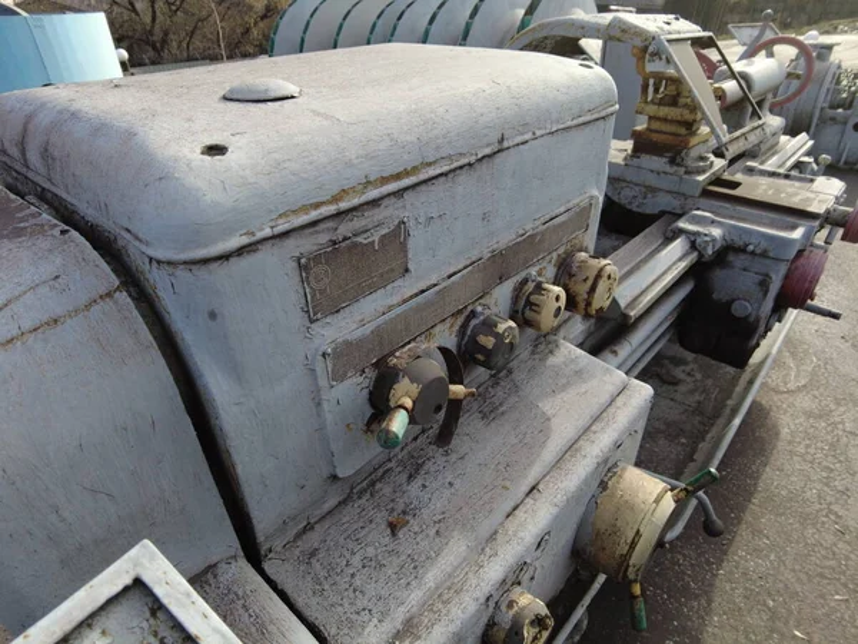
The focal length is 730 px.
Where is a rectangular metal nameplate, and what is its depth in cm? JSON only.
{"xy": [454, 295], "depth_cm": 76.8}
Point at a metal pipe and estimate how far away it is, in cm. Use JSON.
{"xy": [731, 415], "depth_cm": 147.6}
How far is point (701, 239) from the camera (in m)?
1.235
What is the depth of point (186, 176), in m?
0.577
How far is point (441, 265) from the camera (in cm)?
74.3
